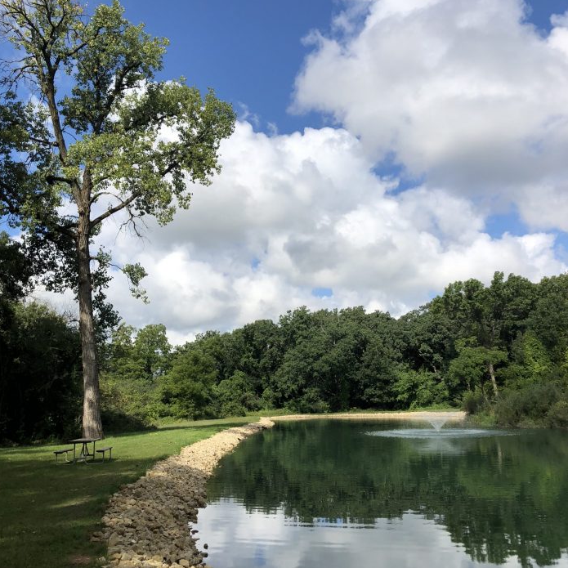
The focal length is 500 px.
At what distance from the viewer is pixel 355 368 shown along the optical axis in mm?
68641

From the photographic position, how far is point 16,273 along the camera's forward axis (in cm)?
2432

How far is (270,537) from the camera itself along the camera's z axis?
1000 cm

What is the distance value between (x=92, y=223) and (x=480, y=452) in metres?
20.4

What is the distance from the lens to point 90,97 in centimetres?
2335

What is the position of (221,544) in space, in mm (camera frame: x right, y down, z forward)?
(-1203, 4985, 9502)

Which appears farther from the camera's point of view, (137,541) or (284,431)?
(284,431)

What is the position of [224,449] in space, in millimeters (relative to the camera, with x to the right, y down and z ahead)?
(-2793, 7771, 23269)

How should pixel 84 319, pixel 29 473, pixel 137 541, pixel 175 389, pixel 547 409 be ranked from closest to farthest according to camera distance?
pixel 137 541 < pixel 29 473 < pixel 84 319 < pixel 547 409 < pixel 175 389

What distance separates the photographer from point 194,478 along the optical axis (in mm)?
15017

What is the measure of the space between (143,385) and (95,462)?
3986cm

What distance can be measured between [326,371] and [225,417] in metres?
16.1

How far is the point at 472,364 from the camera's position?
5046cm

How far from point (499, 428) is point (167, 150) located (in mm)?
27738

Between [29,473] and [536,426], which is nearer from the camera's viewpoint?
[29,473]

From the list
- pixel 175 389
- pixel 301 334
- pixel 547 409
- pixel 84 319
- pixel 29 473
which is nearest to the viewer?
pixel 29 473

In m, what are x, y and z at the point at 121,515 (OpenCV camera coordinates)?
(-3.07, 4.36, 9.37)

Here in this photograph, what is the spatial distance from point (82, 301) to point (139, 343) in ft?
158

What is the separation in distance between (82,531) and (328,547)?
172 inches

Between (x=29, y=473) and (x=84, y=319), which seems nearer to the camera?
(x=29, y=473)

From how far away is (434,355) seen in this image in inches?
2774

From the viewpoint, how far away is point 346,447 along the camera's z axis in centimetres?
2513

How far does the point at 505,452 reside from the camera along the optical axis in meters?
21.7
